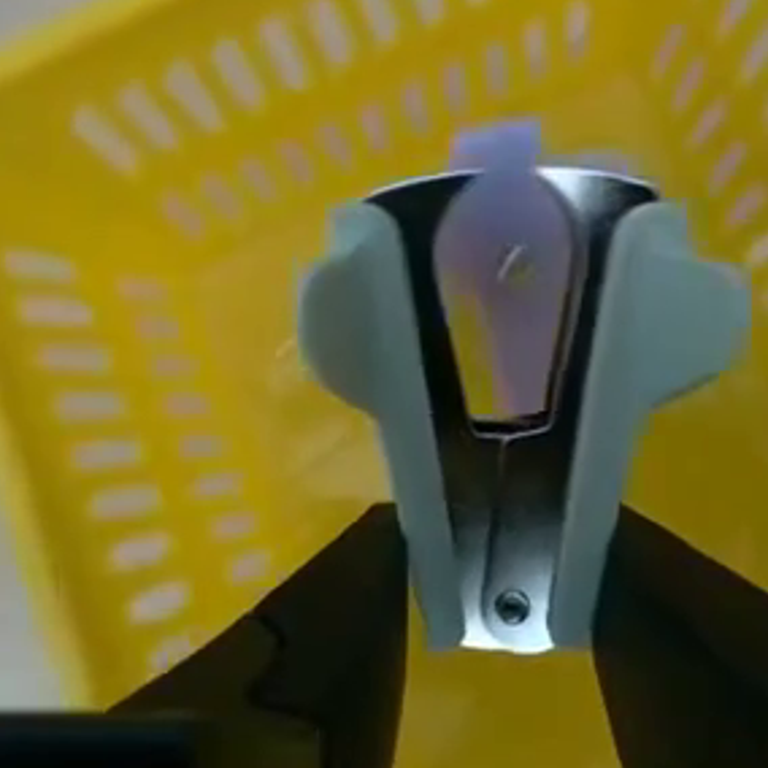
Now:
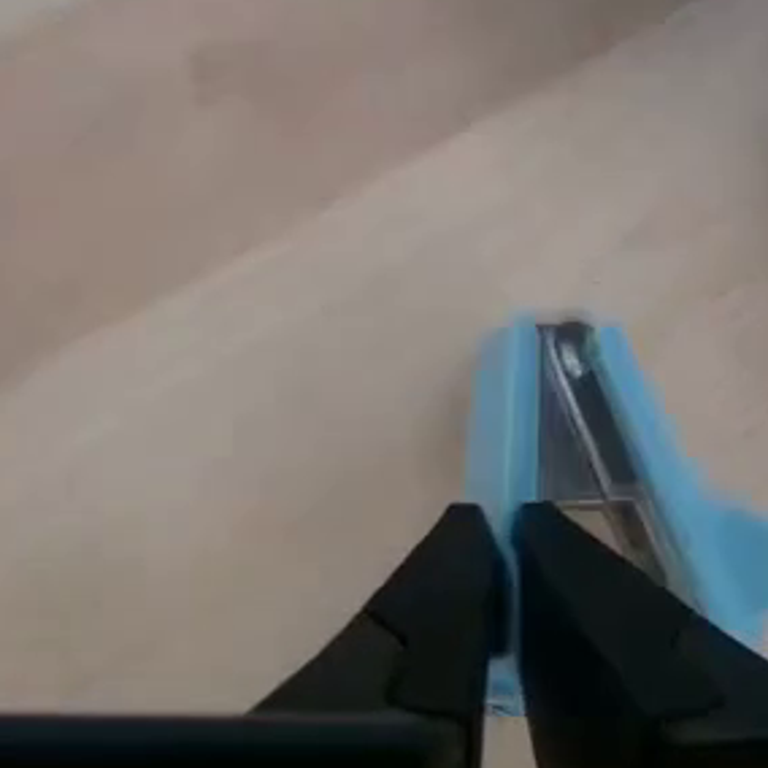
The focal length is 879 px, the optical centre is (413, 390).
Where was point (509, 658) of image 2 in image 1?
on the gripper
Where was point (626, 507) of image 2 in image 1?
moved
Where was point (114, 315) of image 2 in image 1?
out of view
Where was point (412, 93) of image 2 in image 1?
out of view
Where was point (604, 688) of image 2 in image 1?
on the gripper
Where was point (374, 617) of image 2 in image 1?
on the gripper
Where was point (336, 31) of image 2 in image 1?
out of view
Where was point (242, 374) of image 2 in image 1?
out of view
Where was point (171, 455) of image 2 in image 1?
out of view
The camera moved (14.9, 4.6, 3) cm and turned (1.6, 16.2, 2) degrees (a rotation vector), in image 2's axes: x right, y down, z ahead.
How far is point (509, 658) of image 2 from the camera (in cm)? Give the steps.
Match in image 1: it moves with the camera, so can't triangulate
Estimated depth ≈ 9.6 cm
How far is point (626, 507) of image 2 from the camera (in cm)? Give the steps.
Match in image 1: it moved, so can't triangulate
Estimated depth ≈ 11.9 cm
